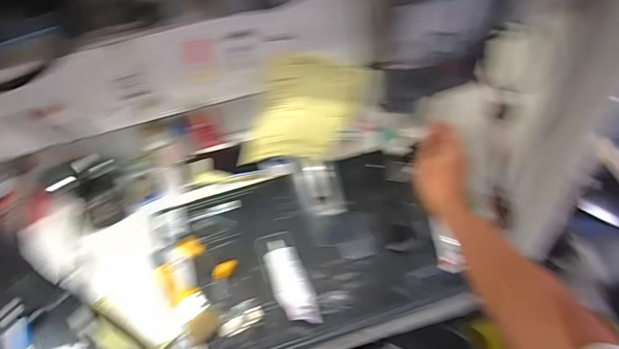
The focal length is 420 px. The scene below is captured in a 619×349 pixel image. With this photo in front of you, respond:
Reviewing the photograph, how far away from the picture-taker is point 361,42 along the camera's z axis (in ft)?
1.24

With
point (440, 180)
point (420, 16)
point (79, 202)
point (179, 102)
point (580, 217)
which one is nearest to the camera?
point (420, 16)

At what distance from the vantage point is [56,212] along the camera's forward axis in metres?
0.81

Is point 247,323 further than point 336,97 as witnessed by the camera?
Yes

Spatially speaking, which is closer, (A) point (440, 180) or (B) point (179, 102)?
(B) point (179, 102)

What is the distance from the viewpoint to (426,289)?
72.3 cm

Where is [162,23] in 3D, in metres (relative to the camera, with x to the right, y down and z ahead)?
(-0.119, -0.122, 0.336)

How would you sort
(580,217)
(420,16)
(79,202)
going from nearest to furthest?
(420,16)
(79,202)
(580,217)

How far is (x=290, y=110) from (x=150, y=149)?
0.48m

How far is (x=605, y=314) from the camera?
836 mm

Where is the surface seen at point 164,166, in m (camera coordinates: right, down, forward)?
(-0.300, -0.016, 0.861)

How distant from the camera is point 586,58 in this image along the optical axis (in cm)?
38.9

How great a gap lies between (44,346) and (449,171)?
74.0 cm

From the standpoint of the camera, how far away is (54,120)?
0.38 m

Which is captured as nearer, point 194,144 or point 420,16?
point 420,16

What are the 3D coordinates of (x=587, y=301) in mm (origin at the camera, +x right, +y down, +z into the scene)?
(571, 260, 856)

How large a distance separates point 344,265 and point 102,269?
0.45 m

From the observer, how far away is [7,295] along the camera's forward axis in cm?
74.1

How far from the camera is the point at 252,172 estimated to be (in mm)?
868

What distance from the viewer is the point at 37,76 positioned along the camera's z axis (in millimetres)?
328

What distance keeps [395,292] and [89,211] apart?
61.2 cm

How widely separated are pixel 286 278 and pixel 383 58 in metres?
0.45

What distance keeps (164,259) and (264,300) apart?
8.05 inches
